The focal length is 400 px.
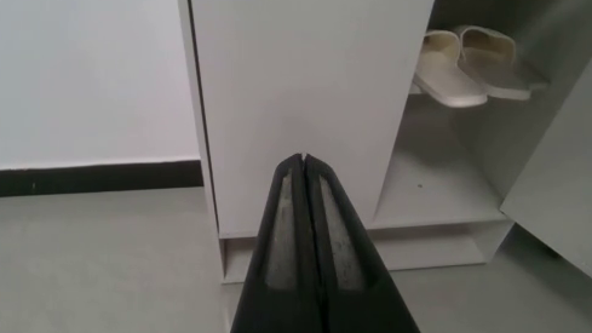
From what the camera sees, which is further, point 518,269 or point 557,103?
point 518,269

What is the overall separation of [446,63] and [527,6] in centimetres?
17.0

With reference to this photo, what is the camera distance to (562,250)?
0.607m

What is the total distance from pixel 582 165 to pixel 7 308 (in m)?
0.918

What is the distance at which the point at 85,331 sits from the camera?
0.623 meters

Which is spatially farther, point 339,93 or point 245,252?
point 245,252

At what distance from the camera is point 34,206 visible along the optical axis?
80.4cm

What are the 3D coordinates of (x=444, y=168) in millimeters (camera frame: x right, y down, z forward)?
(275, 5, 756)

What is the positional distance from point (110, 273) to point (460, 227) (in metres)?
0.680

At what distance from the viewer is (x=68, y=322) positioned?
24.88 inches

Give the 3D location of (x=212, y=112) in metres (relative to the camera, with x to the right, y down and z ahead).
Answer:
(-0.094, -0.061, 0.447)

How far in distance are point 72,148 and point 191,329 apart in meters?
0.437

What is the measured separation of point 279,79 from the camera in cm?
43.9

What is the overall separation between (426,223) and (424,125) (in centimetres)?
25.8

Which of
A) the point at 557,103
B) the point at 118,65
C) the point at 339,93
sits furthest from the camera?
the point at 118,65

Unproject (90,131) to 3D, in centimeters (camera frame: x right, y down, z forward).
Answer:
(-40.2, -6.9, 75.7)

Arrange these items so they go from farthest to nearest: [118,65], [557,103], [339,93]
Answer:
[118,65], [557,103], [339,93]

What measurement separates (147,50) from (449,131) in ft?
1.985

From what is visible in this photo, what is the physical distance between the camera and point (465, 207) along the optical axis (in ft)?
2.260

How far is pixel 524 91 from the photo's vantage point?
53.0 centimetres

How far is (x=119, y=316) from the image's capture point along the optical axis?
25.41 inches

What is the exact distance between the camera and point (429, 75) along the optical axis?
1.843 ft

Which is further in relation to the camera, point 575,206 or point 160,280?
point 160,280
